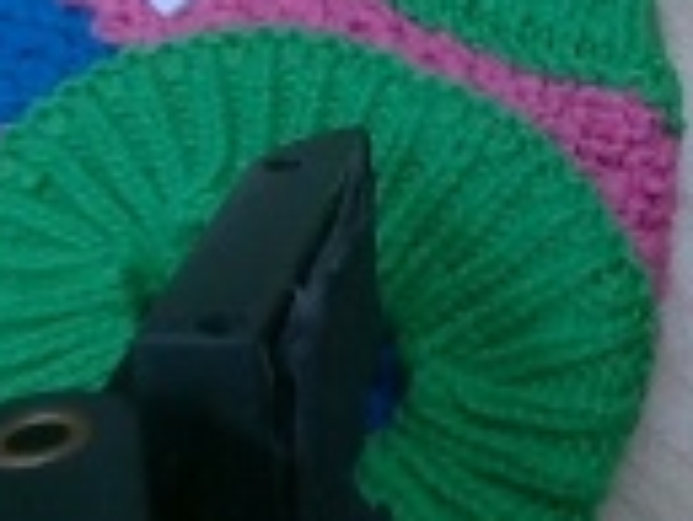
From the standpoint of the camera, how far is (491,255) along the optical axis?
0.310 feet

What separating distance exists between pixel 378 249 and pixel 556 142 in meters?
0.017

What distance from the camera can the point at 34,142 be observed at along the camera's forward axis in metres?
0.105

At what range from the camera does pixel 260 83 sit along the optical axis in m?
0.103

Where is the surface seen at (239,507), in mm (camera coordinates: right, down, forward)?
(-6, 14, 71)

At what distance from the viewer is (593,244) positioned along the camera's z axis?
9.4cm

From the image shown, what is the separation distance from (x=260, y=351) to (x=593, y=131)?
0.042 metres

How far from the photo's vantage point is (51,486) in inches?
2.55

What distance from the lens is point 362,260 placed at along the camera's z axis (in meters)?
0.085

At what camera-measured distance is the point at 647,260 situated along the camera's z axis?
95mm

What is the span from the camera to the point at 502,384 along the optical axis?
0.304ft

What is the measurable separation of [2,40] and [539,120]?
0.160 feet

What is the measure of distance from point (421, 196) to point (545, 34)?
0.063 ft

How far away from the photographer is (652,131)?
0.099m

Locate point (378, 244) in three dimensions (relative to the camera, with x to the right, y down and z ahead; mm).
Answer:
(3, -1, 96)

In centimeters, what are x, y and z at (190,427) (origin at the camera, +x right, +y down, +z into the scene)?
(-0.8, 0.9, 7.0)
